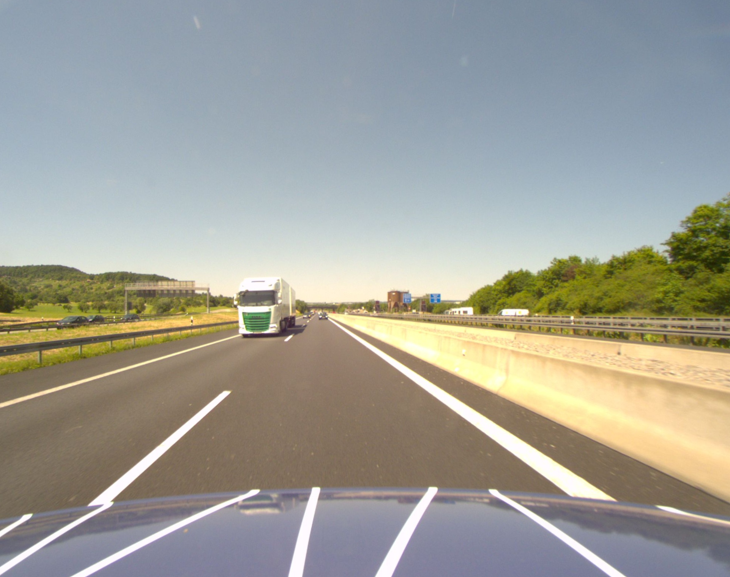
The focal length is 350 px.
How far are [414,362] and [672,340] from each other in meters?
20.0

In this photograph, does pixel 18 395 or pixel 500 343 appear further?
pixel 500 343

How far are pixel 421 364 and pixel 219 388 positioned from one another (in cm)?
569

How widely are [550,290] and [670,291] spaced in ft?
99.1

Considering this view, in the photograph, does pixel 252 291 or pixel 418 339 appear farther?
pixel 252 291

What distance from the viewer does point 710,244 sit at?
4413 cm

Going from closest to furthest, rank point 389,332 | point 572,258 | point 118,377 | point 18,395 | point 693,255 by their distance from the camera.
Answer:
1. point 18,395
2. point 118,377
3. point 389,332
4. point 693,255
5. point 572,258

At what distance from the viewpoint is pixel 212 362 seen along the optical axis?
36.2 feet

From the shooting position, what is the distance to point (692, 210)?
4932cm

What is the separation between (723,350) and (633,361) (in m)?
16.3

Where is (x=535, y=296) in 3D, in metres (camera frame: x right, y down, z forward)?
(36.99, 2.19, 84.32)

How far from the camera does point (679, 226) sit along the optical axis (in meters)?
50.0

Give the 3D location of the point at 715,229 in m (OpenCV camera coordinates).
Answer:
(38.09, -6.19, 45.40)

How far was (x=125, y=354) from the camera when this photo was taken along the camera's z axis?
13.4 metres

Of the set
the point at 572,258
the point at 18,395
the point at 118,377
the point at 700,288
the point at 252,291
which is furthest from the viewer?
the point at 572,258

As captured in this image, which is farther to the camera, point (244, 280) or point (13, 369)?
point (244, 280)

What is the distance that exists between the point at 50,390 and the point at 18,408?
5.27 feet

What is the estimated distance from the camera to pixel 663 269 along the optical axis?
2189 inches

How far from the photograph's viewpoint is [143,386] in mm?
7434

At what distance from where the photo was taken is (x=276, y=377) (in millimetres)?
8497

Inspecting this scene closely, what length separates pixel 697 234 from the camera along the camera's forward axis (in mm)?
48435

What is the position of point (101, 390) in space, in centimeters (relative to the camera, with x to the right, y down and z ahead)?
(-606, 232, 695)

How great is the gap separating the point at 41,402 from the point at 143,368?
4.08 meters
